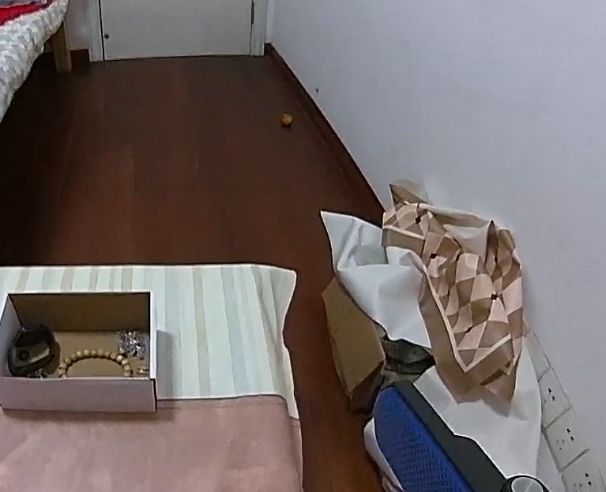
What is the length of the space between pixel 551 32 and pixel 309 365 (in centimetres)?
87.0

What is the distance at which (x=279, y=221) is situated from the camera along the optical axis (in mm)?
1497

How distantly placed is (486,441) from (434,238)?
0.456m

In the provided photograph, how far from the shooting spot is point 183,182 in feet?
5.150

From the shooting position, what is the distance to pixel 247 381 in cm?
55.1

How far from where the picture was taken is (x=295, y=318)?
48.10 inches

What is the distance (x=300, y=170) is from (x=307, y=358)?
2.611 ft

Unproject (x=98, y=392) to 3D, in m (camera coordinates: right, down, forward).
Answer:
(-0.203, 0.153, 0.450)

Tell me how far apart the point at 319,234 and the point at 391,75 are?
20.46 inches

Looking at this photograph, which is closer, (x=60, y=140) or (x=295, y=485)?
(x=295, y=485)

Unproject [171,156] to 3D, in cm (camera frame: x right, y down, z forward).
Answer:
(-46.2, -32.0, 166.8)

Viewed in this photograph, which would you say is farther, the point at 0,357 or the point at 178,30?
the point at 178,30

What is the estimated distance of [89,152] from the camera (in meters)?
1.621

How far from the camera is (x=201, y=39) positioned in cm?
239.5

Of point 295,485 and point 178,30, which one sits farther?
point 178,30

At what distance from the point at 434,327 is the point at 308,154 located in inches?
40.65

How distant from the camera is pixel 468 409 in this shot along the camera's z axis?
850 millimetres

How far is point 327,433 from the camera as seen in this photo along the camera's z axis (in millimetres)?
992

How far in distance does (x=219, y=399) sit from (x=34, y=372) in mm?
217

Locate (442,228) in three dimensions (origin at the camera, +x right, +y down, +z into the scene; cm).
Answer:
(31.8, -3.8, 107.3)

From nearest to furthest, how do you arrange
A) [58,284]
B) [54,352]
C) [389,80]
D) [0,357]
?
[0,357]
[54,352]
[58,284]
[389,80]

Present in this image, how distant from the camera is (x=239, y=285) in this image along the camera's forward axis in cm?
66.3

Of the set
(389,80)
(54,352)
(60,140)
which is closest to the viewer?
(54,352)
